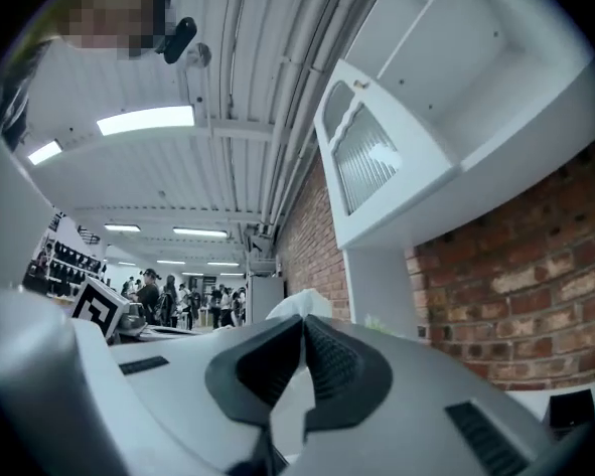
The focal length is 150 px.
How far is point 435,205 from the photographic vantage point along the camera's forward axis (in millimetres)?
194

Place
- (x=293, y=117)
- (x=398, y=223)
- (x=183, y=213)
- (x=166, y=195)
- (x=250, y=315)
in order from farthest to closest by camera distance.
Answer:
(x=183, y=213), (x=166, y=195), (x=250, y=315), (x=293, y=117), (x=398, y=223)

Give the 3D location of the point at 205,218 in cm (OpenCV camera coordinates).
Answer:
(-181.6, -38.4, 276.6)

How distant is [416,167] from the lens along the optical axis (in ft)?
0.559

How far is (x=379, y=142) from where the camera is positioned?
0.247 metres

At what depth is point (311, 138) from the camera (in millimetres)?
1304

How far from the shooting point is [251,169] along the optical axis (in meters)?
2.034

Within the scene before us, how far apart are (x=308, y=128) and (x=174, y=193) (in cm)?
252.1

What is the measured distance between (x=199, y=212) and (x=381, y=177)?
331.6 centimetres

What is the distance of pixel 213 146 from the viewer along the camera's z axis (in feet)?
5.237

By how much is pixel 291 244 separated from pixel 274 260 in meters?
0.981

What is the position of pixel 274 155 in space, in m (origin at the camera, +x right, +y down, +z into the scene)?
(-0.238, -0.834, 1.426)

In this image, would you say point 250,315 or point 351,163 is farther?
point 250,315

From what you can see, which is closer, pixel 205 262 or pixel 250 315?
pixel 250 315

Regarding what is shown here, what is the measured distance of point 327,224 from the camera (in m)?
1.112

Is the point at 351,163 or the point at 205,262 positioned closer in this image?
the point at 351,163

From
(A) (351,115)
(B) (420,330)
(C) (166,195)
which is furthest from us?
(C) (166,195)

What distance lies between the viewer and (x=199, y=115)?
1.189 meters

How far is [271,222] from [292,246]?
81.4 centimetres

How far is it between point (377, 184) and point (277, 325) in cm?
28.5

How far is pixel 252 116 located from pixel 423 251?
1.850 metres

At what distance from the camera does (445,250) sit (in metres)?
0.338

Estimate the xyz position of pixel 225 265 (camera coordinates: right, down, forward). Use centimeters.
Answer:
(-186.4, 69.1, 367.7)
